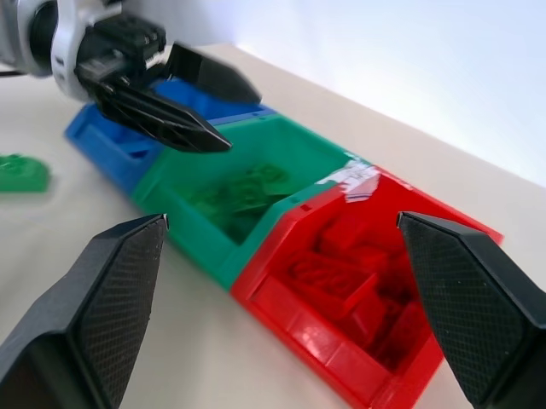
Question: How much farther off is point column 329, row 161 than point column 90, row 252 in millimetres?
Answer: About 256 millimetres

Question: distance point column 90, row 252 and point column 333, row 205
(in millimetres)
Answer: About 212 millimetres

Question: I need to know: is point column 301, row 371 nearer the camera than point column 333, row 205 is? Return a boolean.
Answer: True

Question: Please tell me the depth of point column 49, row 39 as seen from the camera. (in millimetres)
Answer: About 210 millimetres

